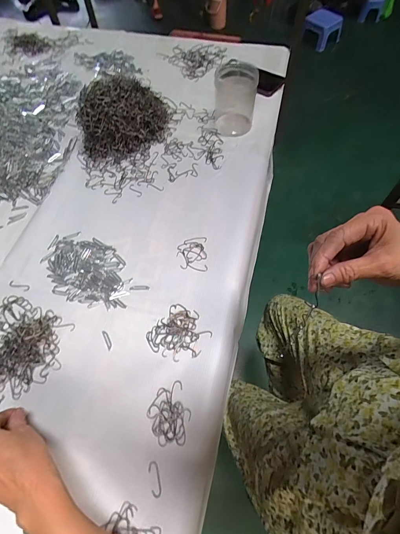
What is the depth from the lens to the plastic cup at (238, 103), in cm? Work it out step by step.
Opposite edges: (236, 60), (231, 137)
True size parallel to the image plane ≈ 16.4 cm
Apparent size = √((236 − 231)² + (137 − 60)²) = 77 px
Focal length ≈ 300 px
Distance from the camera = focal length × true size ÷ apparent size = 300 × 16.4 ÷ 77 = 63.9 cm
